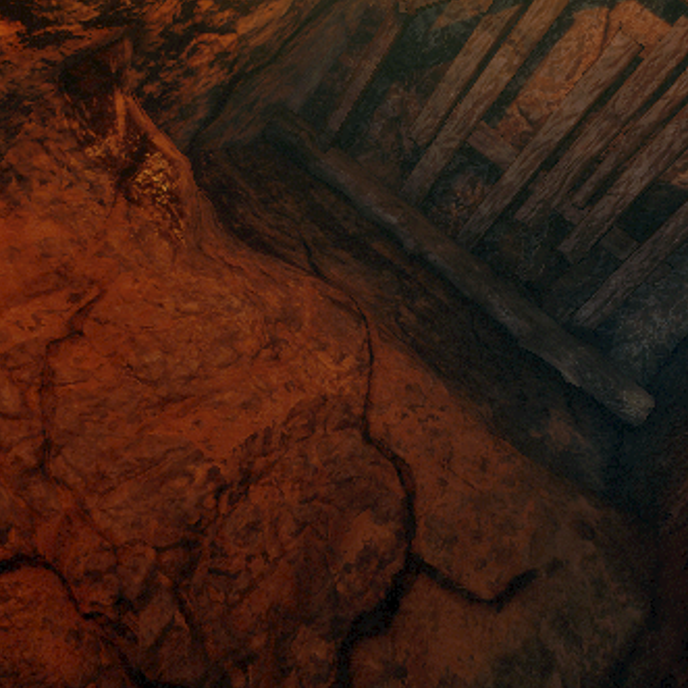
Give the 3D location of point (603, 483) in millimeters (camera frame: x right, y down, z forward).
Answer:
(2213, 1129, 5804)

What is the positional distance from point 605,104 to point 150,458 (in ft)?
14.5

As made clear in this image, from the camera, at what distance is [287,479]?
13.2ft

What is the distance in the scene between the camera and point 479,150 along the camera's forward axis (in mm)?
5964

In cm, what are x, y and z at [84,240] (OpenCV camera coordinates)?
(-159, -67, 410)

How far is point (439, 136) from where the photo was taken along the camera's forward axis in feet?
19.7

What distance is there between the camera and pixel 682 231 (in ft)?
18.0

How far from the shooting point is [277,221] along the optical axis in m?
5.93

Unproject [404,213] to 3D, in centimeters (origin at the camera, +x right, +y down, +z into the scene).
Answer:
(59, -129, 627)

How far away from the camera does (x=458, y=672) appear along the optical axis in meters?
3.94

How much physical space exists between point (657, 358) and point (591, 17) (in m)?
3.39

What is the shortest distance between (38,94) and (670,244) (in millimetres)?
4965

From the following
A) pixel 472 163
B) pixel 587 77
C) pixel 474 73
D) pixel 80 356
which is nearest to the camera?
pixel 80 356

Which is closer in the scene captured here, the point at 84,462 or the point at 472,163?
the point at 84,462

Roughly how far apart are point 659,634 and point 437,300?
3229 mm

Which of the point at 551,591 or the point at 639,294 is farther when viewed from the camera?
the point at 639,294

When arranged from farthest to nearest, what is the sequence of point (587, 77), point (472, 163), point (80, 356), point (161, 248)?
1. point (472, 163)
2. point (587, 77)
3. point (161, 248)
4. point (80, 356)

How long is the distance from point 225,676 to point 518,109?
4.93 metres

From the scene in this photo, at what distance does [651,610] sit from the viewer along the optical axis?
4186mm

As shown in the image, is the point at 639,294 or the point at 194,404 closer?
the point at 194,404

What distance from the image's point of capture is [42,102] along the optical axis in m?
3.69

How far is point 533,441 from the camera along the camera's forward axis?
18.9 ft

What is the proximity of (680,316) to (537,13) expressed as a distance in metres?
3.31
